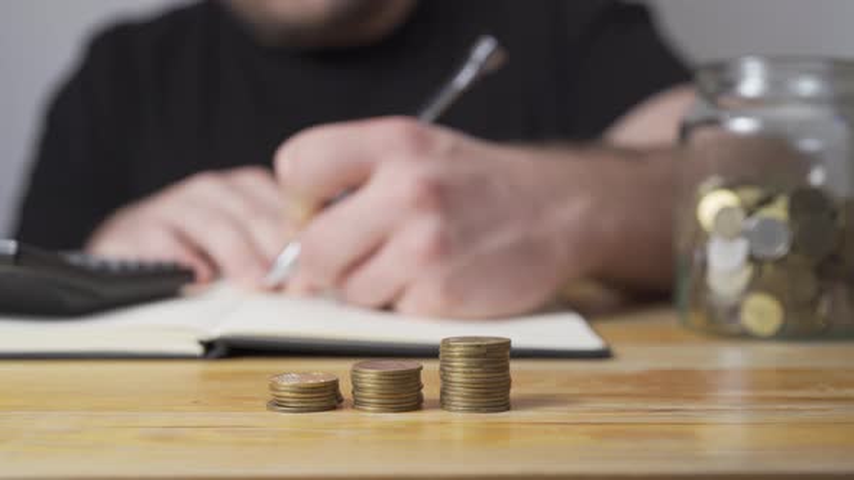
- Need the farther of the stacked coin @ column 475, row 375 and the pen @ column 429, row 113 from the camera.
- the pen
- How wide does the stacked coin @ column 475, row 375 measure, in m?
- 0.020 m
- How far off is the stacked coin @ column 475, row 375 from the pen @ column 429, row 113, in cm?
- 21.2 cm
